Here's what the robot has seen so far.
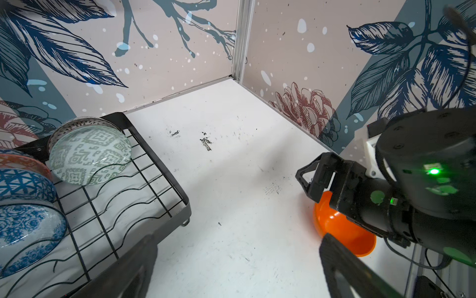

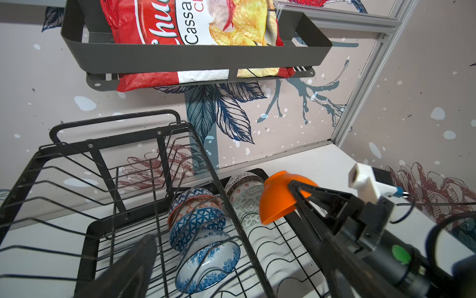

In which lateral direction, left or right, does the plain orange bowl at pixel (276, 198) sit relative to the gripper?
right
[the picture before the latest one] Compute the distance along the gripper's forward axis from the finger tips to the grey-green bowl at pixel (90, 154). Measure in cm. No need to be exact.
24 cm
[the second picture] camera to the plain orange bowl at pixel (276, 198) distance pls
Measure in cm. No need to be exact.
26 cm
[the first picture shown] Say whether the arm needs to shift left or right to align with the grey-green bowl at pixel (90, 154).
left
